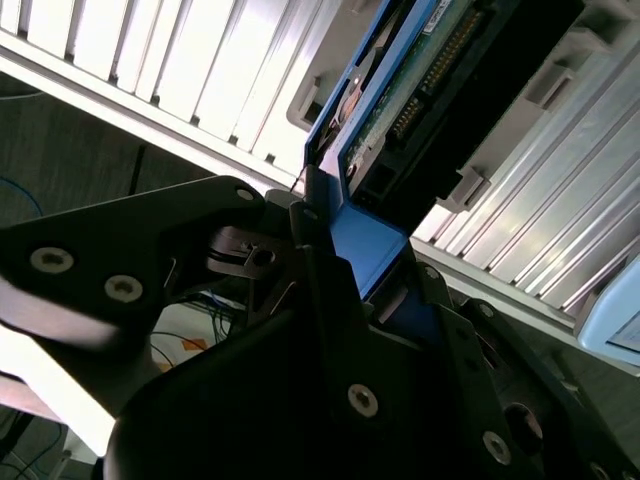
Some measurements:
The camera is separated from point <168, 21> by 34 centimetres.
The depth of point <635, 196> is 41 centimetres.
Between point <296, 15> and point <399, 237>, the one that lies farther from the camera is point <296, 15>.
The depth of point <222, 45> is 35 centimetres.
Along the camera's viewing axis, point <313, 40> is 34 centimetres out.
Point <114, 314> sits 6 centimetres from the camera.
